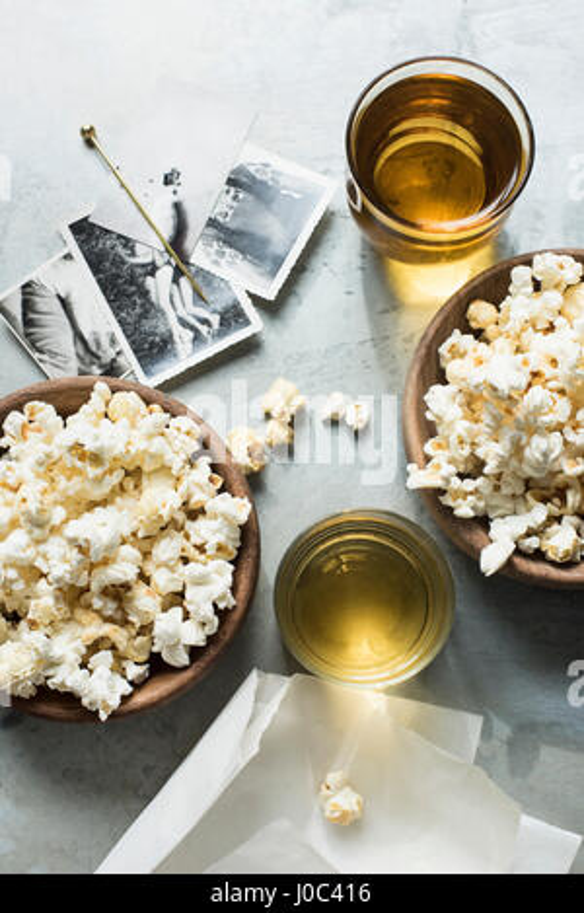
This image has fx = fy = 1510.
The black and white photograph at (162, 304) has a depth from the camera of 73 centimetres.
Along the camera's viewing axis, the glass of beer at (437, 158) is 70 centimetres out.
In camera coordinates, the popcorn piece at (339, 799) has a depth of 68 centimetres.
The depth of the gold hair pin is 74 centimetres.
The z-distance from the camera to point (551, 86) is 73 centimetres.
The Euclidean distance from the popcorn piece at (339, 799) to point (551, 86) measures 35 centimetres.
